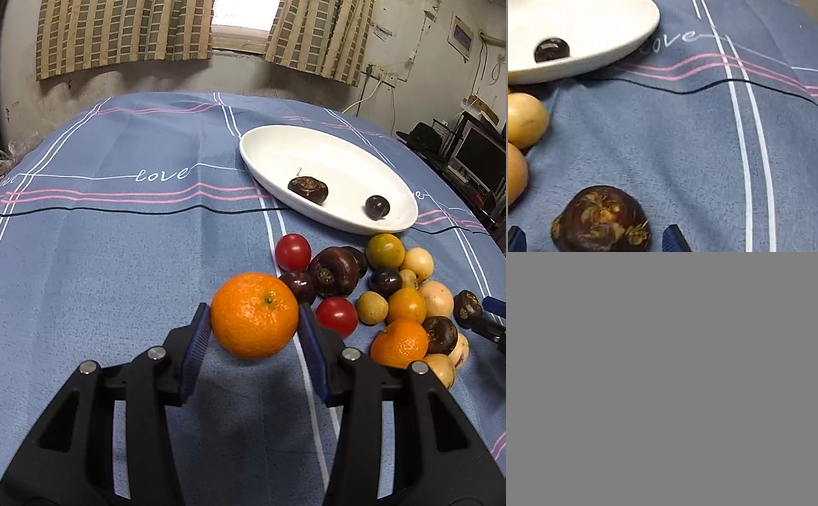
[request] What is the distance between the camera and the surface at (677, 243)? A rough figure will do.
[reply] 100 millimeters.
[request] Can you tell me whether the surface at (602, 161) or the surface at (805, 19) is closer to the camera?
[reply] The surface at (602, 161).
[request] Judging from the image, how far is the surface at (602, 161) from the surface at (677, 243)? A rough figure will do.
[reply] 81 millimeters.
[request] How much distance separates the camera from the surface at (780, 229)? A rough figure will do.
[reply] 143 millimeters.
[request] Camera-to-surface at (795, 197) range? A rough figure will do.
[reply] 156 millimeters.
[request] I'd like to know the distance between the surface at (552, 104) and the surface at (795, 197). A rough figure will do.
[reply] 180 millimeters.
